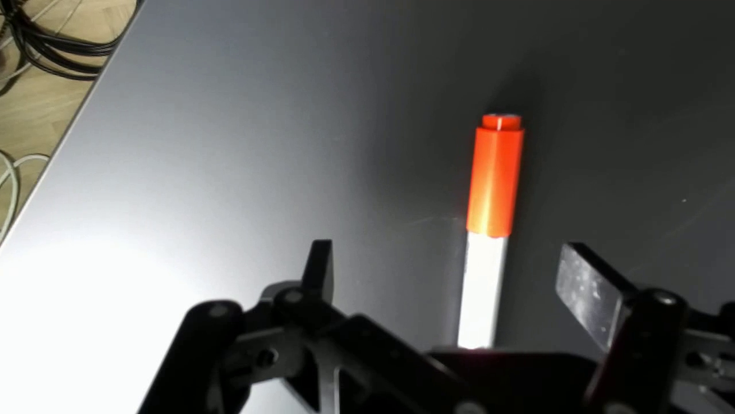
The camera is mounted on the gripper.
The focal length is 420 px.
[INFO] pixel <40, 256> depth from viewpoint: 7.3 inches
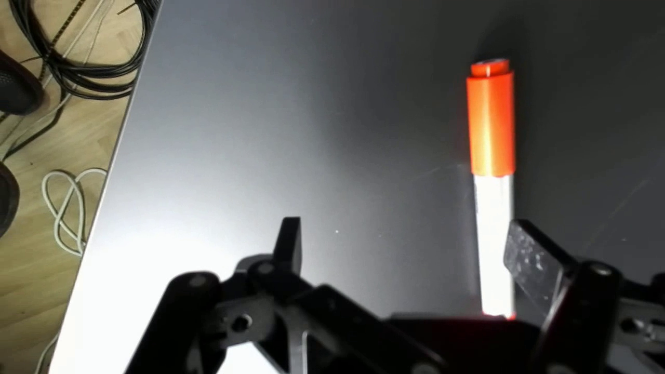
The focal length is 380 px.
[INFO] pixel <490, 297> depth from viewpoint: 8.0 inches
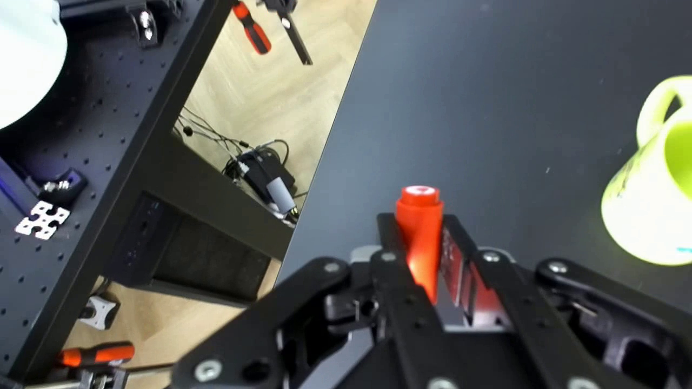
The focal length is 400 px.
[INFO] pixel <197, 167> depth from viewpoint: 22.7 inches
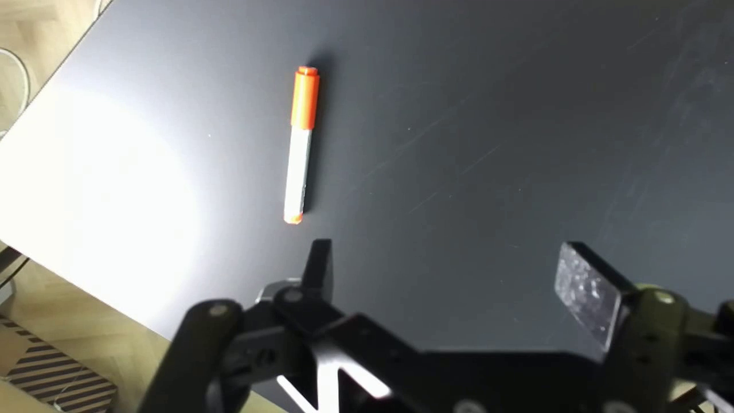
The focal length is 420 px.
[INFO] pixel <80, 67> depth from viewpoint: 13.1 inches
